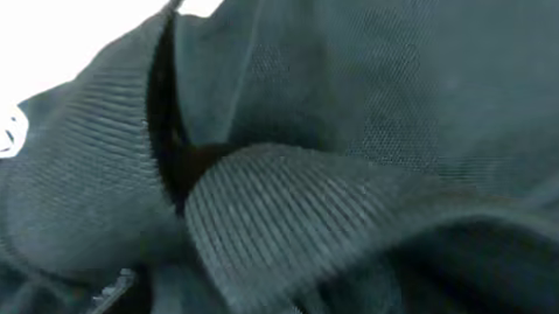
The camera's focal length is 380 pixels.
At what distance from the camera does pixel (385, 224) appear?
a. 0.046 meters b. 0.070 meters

b. 0.070 meters

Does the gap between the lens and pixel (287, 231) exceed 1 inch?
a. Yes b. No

a. Yes

